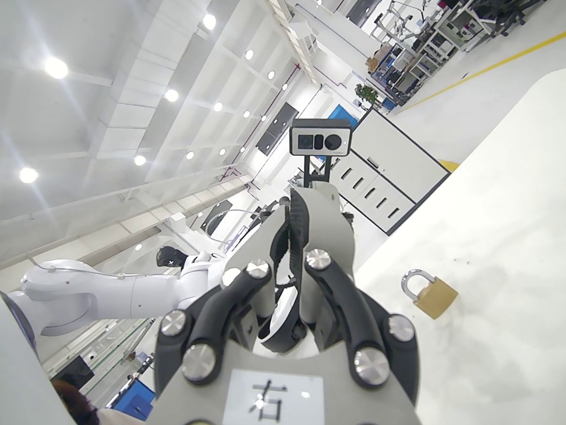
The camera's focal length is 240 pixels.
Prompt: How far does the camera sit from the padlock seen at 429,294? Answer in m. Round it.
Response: Maybe 0.28 metres.

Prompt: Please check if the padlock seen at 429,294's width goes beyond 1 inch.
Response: Yes

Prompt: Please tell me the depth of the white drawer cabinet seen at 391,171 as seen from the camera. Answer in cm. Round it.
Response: Looks like 199 centimetres.

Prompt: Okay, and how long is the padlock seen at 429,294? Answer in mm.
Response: Estimated 65 millimetres.

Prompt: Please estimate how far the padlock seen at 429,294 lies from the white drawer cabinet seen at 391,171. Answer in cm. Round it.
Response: It's about 191 centimetres.

